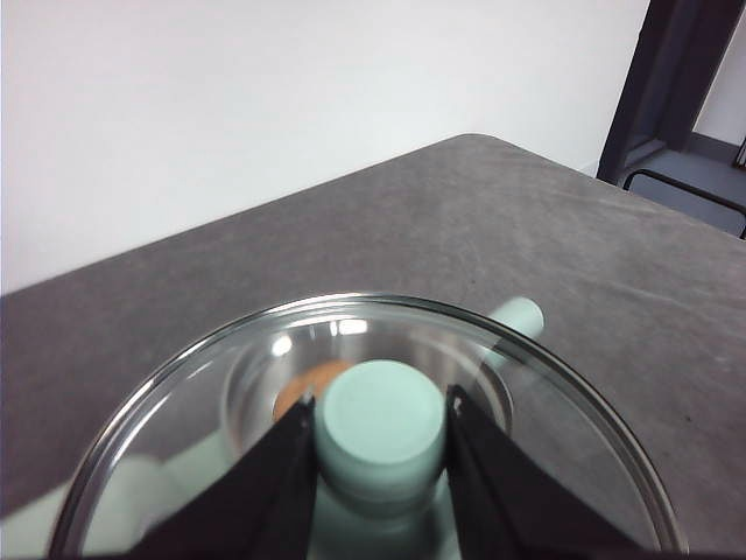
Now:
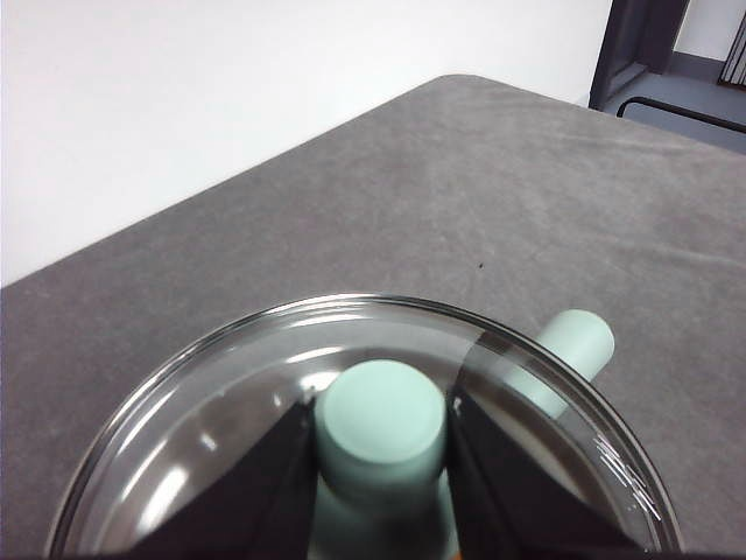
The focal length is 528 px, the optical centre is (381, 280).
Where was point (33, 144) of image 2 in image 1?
[150, 152]
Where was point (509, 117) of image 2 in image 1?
[515, 173]
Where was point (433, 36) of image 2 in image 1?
[459, 102]
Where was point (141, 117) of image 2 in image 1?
[227, 142]
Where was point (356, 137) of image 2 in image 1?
[386, 175]
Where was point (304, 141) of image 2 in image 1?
[345, 174]
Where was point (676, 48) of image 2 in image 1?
[695, 130]
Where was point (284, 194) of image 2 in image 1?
[325, 212]
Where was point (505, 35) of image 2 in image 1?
[522, 106]
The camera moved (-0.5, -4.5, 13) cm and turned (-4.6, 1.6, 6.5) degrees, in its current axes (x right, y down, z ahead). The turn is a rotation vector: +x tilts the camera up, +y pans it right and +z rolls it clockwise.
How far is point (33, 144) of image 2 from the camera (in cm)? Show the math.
Same point in image 1: (150, 152)
Lens distortion: small
Corrected for the turn = (150, 152) rotated by (4.6, -1.6, -6.5) degrees = (111, 133)
Disparity in x = 111 − 33 = 78 px
Pixels from centre = 111 − 381 = -270 px
Depth = (focal length × move right − pixels from centre × move ahead) ÷ disparity = (528 × (-0.5) − (-270) × 13) ÷ 78 = (-264 − (-3510)) ÷ 78 = 3246 ÷ 78 = 41.6 cm
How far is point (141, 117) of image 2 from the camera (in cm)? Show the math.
Same point in image 1: (227, 142)
Lens distortion: small
Corrected for the turn = (227, 142) rotated by (4.6, -1.6, -6.5) degrees = (189, 114)
Disparity in x = 189 − 141 = 48 px
Pixels from centre = 189 − 381 = -192 px
Depth = (focal length × move right − pixels from centre × move ahead) ÷ disparity = (528 × (-0.5) − (-192) × 13) ÷ 48 = (-264 − (-2496)) ÷ 48 = 2232 ÷ 48 = 46.5 cm
